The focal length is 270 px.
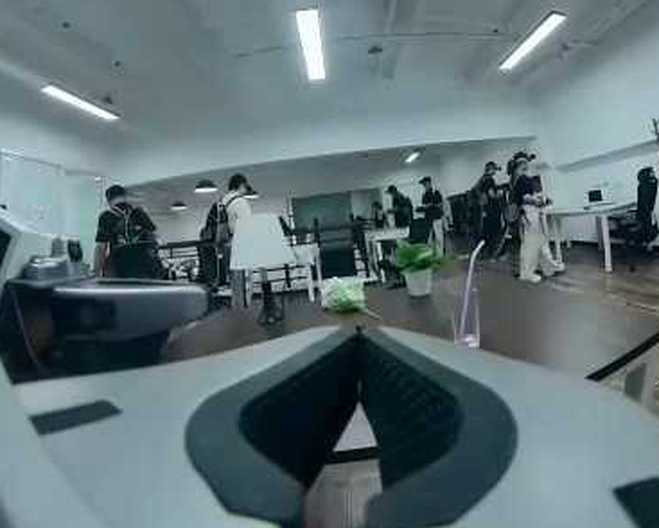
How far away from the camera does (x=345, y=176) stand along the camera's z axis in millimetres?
4975

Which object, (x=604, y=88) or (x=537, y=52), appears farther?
(x=537, y=52)

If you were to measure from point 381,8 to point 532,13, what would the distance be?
1942mm

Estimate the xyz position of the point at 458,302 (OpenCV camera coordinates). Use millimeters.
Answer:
(408, 137, 826)

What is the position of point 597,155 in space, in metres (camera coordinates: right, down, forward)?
(3.897, -1.377, 2.617)

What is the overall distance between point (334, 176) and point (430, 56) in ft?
9.019

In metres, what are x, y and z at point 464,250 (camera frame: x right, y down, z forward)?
(2.825, -0.200, 5.334)

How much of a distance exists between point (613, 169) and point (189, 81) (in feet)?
21.998

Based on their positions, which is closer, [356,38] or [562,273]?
[356,38]

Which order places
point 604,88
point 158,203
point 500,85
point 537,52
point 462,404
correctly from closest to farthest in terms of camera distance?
point 462,404, point 604,88, point 537,52, point 500,85, point 158,203

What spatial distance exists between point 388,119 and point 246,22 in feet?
8.460

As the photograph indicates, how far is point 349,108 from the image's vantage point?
392.0cm

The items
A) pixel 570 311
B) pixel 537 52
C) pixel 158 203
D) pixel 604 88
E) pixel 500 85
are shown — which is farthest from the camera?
pixel 158 203

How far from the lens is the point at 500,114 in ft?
12.153

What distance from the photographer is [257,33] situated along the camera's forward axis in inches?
106.90

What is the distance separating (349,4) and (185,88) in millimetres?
3133

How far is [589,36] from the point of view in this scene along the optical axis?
1732mm

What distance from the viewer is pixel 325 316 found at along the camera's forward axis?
3.048 ft

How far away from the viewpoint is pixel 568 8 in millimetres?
1524

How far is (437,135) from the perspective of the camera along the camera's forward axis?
12.751 feet

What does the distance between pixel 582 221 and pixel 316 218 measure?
477.5cm

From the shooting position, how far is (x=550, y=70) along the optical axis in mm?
2838

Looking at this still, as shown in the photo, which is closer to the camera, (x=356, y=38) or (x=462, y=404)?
(x=462, y=404)
